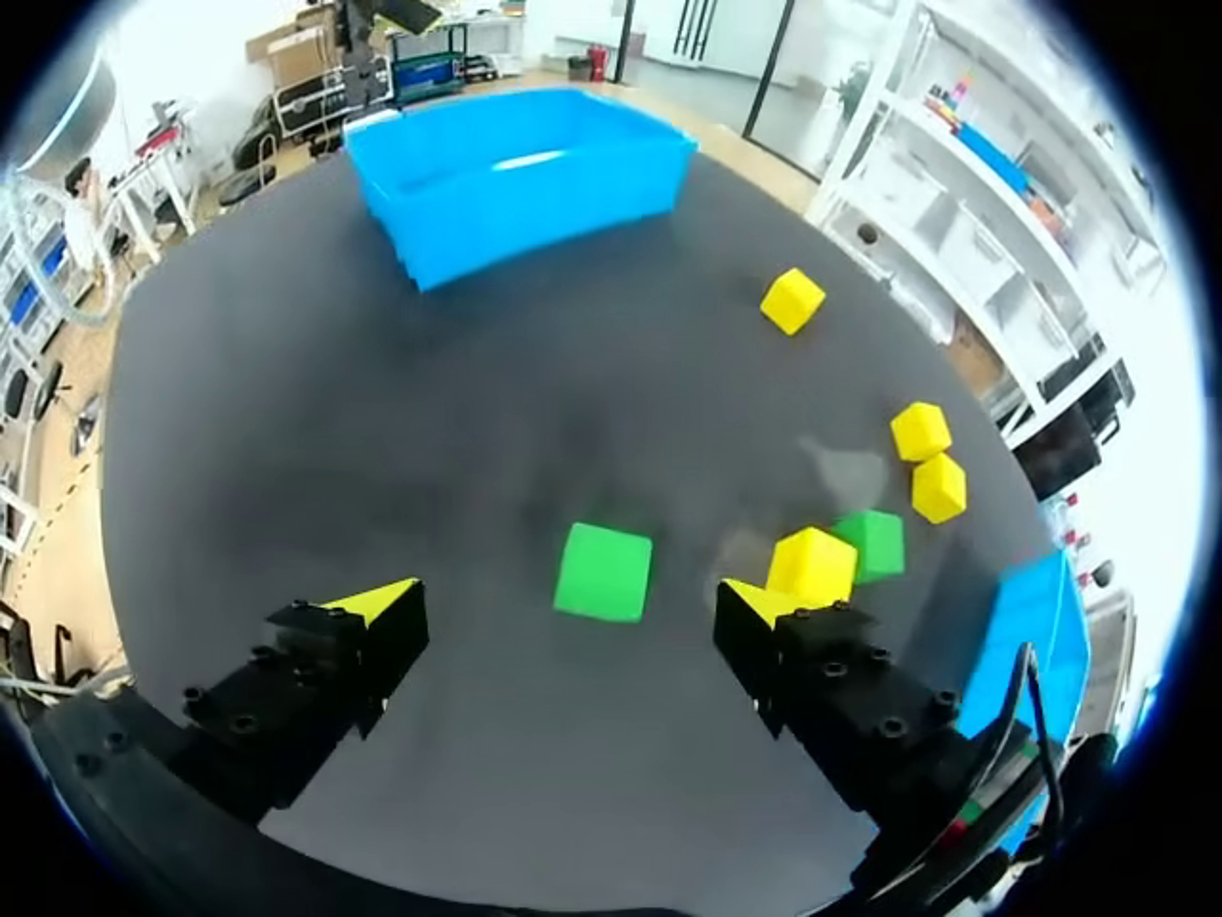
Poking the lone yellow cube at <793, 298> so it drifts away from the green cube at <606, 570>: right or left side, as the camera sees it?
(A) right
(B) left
(B) left
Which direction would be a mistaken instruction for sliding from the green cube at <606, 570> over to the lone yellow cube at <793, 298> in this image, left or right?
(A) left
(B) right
(A) left
